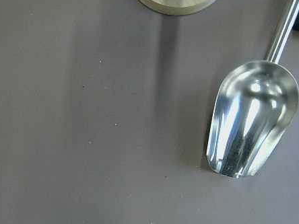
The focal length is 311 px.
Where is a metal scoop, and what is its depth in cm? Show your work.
Position in the image: (254, 124)
Edge pixels: (235, 68), (298, 105)
Size in pixels = √((298 - 235)² + (105 - 68)²) = 73 px
Actual size ≈ 8.9 cm
Depth = focal length × actual size / size in pixels = 311 × 8.9 / 73 = 37.9 cm
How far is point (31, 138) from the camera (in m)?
0.427
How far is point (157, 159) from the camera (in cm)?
41.7
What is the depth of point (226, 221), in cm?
40.3
